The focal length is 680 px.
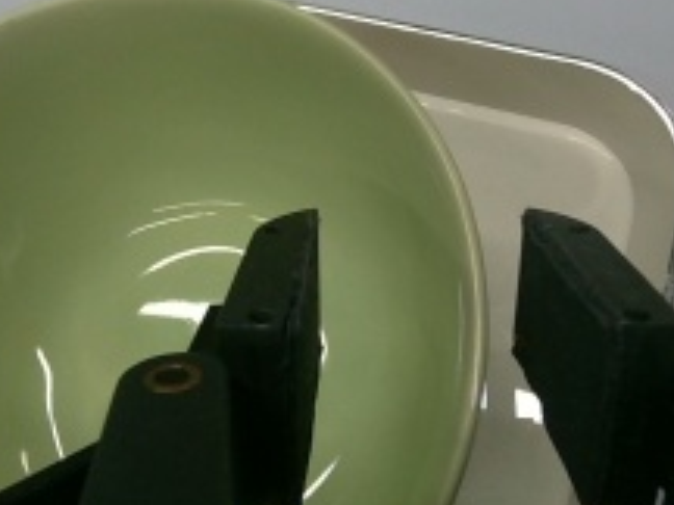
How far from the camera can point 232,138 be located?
0.140 metres

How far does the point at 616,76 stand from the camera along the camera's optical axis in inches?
5.94

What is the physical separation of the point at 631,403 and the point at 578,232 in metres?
0.028

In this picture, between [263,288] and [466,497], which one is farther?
[466,497]

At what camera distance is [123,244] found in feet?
0.507

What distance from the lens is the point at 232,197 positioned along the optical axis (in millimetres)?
148

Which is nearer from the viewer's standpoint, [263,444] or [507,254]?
[263,444]

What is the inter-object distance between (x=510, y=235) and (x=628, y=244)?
0.089ft

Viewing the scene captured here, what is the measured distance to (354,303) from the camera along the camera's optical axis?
0.460ft

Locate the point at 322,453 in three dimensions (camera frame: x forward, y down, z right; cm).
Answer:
(14.8, 4.3, -0.3)

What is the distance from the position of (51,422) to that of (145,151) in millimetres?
60

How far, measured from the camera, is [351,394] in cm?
14.7

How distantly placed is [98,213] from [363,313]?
0.062 meters

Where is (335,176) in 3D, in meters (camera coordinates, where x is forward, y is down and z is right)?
(0.133, -0.015, 0.000)

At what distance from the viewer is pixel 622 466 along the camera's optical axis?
0.239ft

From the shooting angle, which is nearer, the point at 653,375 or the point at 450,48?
the point at 653,375

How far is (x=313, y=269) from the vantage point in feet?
0.292
